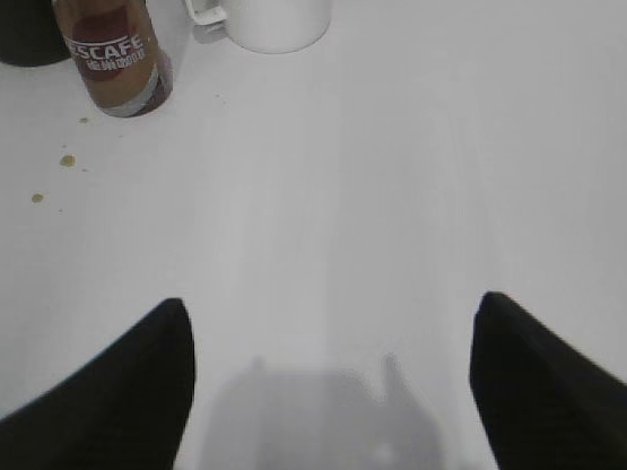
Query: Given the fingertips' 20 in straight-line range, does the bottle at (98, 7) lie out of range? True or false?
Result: false
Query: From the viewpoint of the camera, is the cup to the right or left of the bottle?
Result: right
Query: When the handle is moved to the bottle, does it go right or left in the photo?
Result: left
